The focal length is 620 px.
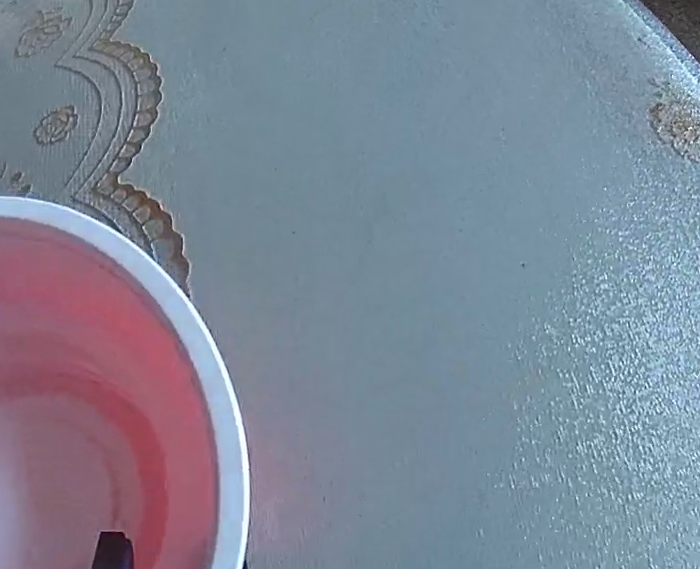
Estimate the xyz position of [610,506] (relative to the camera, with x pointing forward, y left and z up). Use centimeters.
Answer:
(12.4, -6.2, -4.5)

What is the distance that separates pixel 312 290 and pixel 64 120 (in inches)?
5.17

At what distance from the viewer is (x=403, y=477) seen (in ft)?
0.439

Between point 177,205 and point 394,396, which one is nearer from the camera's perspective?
point 394,396

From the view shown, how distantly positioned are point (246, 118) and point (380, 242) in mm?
68

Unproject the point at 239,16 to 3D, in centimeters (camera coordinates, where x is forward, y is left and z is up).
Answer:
(22.9, 3.7, 10.9)

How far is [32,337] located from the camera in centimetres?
12.2

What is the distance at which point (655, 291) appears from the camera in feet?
0.486

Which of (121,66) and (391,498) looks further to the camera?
(121,66)

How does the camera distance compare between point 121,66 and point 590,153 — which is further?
point 121,66

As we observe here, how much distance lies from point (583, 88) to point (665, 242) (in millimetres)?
59

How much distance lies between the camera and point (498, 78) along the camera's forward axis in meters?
0.191

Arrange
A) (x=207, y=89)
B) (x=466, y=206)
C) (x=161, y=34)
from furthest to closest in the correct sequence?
1. (x=161, y=34)
2. (x=207, y=89)
3. (x=466, y=206)

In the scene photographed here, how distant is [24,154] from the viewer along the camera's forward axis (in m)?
0.211

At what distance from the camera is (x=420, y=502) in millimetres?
130

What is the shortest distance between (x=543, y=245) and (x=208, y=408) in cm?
10.4

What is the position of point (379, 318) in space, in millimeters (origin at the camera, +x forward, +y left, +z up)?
(154, -8, -8)

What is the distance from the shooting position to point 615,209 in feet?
0.530

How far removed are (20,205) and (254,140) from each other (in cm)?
9.6

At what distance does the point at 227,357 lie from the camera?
0.155m

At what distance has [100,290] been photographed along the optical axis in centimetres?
11.1

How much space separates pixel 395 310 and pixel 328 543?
5.9 cm

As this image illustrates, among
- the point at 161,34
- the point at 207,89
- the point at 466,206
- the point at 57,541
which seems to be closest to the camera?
the point at 57,541
